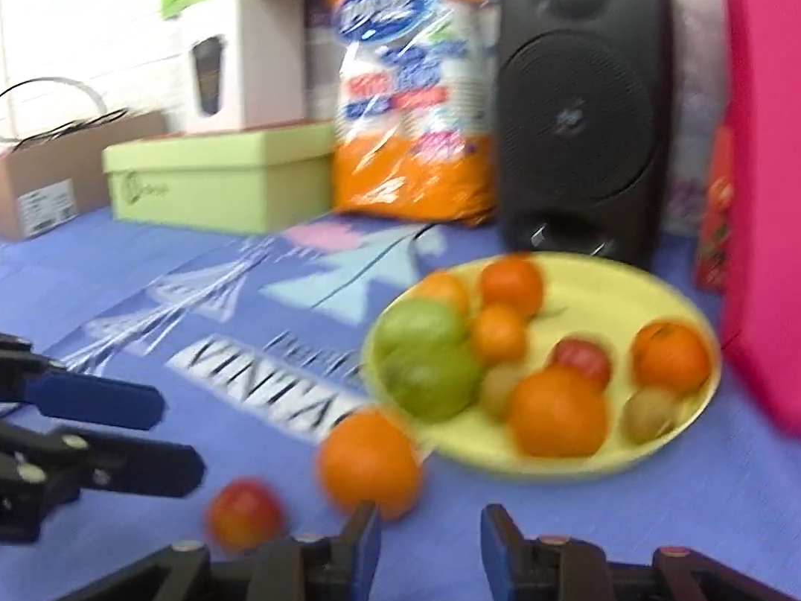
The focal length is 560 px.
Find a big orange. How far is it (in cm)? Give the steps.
Pixel: (511, 280)
Endpoints: (480, 272), (544, 293)
Size in the image = sqrt((544 - 480)^2 + (293 - 272)^2) = 67 px
Real size: about 3.9 cm
Depth = focal length * real size / size in the image = 560 * 3.9 / 67 = 32.6 cm
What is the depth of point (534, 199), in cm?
37.1
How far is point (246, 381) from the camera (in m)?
0.29
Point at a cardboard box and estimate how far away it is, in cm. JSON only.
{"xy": [23, 193], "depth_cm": 53.3}
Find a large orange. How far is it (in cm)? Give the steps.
Pixel: (557, 408)
Endpoints: (508, 411), (607, 411)
Size in the image = 607 - 508 = 99 px
Real size: about 4.0 cm
Depth = focal length * real size / size in the image = 560 * 4.0 / 99 = 22.6 cm
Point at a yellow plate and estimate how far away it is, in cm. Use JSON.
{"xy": [607, 300], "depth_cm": 33.2}
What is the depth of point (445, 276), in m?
0.32
